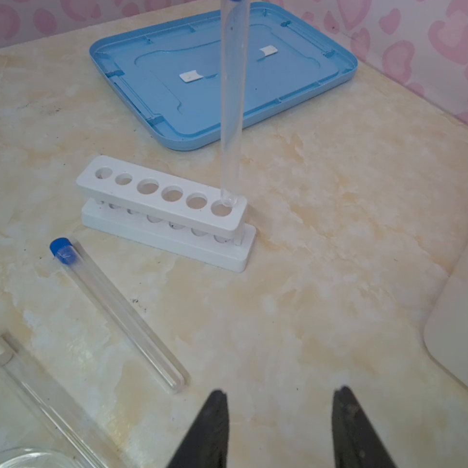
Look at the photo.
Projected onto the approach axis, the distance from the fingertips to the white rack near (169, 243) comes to 0.19 m.
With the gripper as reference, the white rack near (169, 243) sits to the left.
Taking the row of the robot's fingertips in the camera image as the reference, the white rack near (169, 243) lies above it.
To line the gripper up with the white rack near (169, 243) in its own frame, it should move 0.10 m to the left and 0.06 m down.
